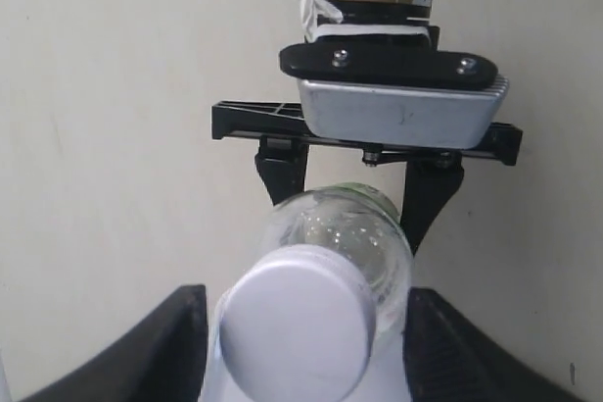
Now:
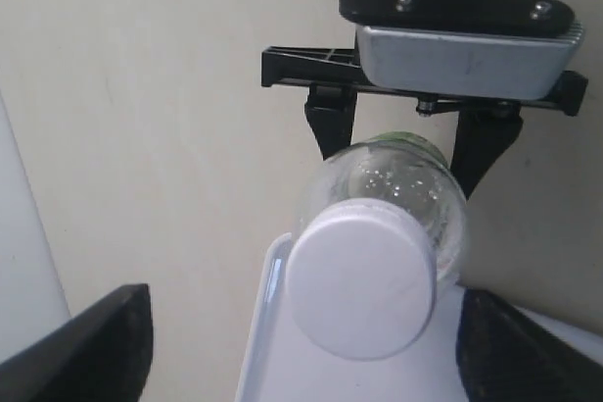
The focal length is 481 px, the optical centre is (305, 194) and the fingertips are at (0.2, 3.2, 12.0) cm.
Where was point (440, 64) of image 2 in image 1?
[375, 115]
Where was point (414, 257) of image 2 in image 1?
[349, 303]
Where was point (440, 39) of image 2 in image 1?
[374, 92]
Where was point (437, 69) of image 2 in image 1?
[372, 120]
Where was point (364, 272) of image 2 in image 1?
[301, 319]
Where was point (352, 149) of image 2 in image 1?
[298, 197]
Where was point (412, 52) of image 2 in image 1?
[349, 104]
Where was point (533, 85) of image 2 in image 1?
[464, 135]
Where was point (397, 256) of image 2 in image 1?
[333, 304]
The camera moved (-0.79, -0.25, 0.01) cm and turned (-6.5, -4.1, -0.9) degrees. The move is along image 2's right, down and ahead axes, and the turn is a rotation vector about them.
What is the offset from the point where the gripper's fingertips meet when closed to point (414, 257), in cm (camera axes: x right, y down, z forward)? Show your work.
Match in image 1: (349, 303)
Lens distortion: small
Corrected for the turn = (349, 303) rotated by (6.5, 4.1, 0.9) degrees = (382, 248)
Disparity in x = 382 - 414 = -32 px
Pixels from centre = 382 - 305 = 77 px
Depth = (focal length * move right - pixels from centre * move ahead) / disparity = (481 * (-0.79) - 77 * 0.01) / (-32) = (-379.99 - 0.77) / (-32) = -380.76 / (-32) = 11.9 cm
Right of the camera = (x - centre x) * depth / focal length = (414 - 305) * 11.9 / 481 = 2.7 cm
Down from the camera = (y - centre y) * depth / focal length = (257 - 194) * 11.9 / 481 = 1.6 cm
From the fingertips = (right, down, depth) - fingertips = (2.7, 1.6, 11.9) - (0.2, 3.2, 12.0) = (2.5, -1.6, -0.1) cm
Would closing now pinch that exact spot? maybe
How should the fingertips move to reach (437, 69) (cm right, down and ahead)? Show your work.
Match in image 1: (372, 120)
Lens distortion: small, but there's too little parallax to triangulate reliably
Depth: about 16.6 cm
Right of the camera = (x - centre x) * depth / focal length = (437 - 305) * 16.6 / 481 = 4.6 cm
Down from the camera = (y - centre y) * depth / focal length = (69 - 194) * 16.6 / 481 = -4.3 cm
From the fingertips = (right, down, depth) - fingertips = (4.6, -4.3, 16.6) - (0.2, 3.2, 12.0) = (4.4, -7.5, 4.6) cm
Would closing now pinch that exact spot? no
